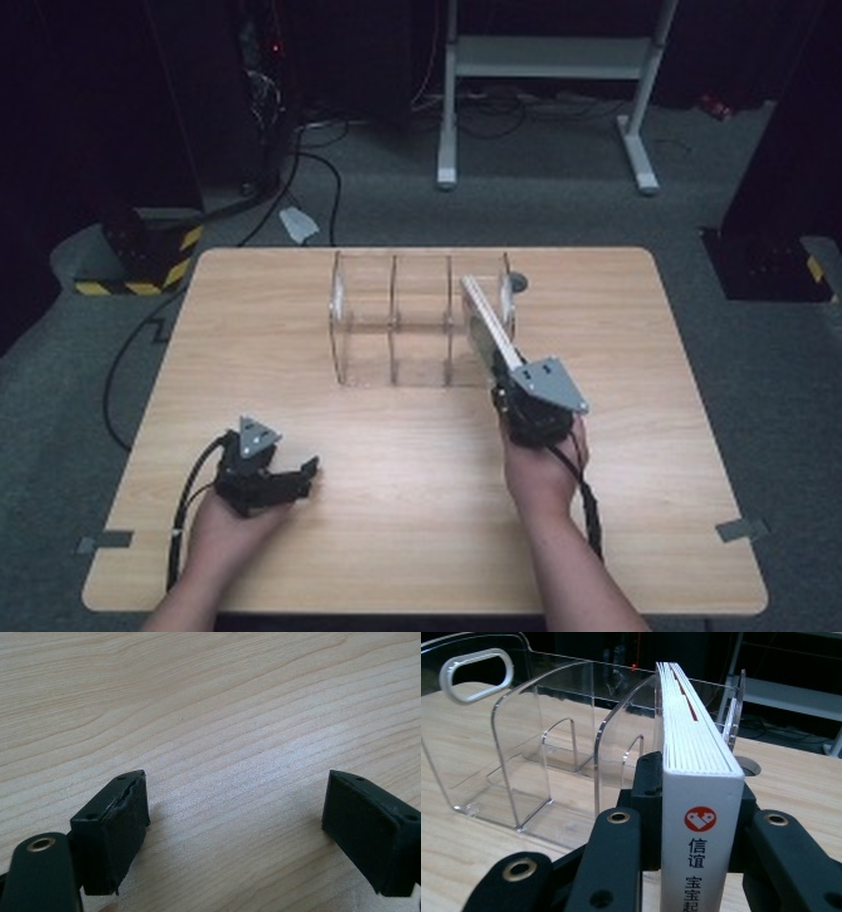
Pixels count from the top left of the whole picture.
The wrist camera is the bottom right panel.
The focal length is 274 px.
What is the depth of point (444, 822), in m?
0.25
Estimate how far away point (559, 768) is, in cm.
33.6
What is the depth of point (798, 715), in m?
1.83
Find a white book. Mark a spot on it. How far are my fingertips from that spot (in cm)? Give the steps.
Where the fingertips would meet: pixel (680, 783), depth ≈ 11.2 cm
White book: pixel (695, 752), depth ≈ 7.4 cm
Forward = object depth − fingertip depth = 7.4 − 11.2 = -3.8 cm
Right of the fingertips ≈ 0.1 cm
Down from the fingertips ≈ -1.1 cm
Total distance = √(forward² + right² + down²) = √((-3.8)² + 0.1² + (-1.1)²) = 4.0 cm
